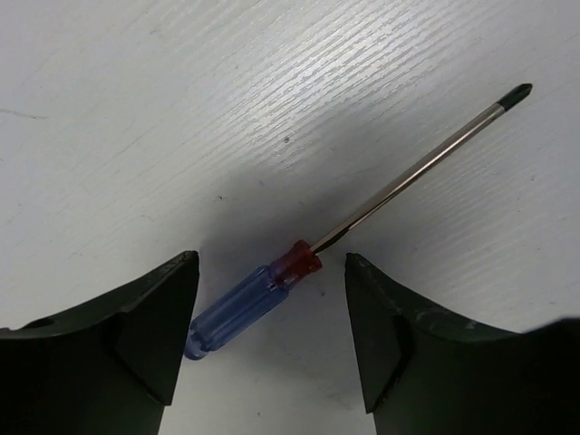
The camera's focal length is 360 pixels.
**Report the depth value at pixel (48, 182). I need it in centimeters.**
16.3 cm

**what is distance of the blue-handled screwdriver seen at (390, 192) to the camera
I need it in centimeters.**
14.2 cm

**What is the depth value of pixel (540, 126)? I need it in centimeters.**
12.8 cm

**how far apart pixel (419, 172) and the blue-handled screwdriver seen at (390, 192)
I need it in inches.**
0.5 in

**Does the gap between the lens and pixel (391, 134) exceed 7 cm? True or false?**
True

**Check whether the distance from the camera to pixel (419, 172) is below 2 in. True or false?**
False

